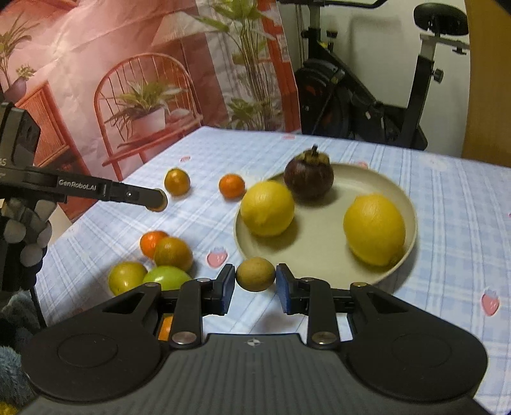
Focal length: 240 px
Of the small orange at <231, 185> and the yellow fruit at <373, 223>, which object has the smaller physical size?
The small orange
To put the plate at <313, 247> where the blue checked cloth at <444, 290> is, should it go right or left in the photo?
Right
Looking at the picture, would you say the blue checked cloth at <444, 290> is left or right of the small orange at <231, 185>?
Right
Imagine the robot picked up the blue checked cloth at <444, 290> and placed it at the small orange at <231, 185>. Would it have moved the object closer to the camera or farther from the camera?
Farther
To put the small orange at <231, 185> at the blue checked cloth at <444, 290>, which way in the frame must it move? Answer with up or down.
Down
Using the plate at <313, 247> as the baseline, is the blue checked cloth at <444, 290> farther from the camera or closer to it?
Closer
